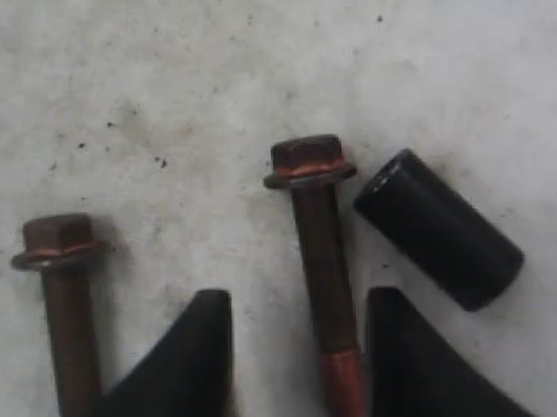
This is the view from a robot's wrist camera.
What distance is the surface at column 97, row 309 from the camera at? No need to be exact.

15 cm.

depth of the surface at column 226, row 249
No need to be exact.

15 cm.

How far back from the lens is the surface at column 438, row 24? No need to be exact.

14 cm.

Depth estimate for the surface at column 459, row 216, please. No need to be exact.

13 cm.

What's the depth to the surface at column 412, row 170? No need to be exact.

13 cm.

